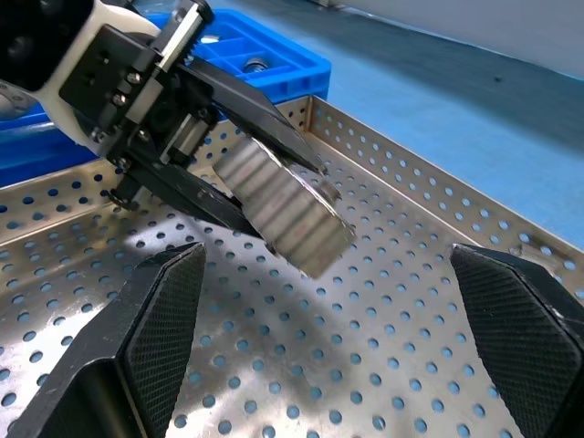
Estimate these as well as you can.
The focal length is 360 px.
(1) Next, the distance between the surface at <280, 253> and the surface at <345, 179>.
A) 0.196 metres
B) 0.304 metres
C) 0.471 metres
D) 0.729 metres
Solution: A
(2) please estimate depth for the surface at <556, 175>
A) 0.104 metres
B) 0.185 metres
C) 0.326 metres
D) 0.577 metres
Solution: C
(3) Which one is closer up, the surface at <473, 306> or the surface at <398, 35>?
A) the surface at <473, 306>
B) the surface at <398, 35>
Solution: A
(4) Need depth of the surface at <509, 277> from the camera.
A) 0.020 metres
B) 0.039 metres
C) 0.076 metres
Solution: C
